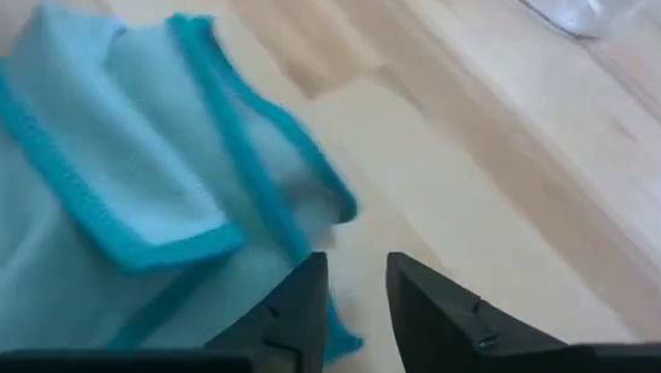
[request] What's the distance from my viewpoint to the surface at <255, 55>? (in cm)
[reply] about 16.0cm
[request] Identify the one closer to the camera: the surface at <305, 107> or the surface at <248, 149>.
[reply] the surface at <248, 149>
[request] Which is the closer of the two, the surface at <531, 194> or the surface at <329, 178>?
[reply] the surface at <329, 178>
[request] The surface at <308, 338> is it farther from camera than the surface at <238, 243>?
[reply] nope
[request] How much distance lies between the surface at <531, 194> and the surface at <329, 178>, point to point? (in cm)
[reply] about 9.4cm
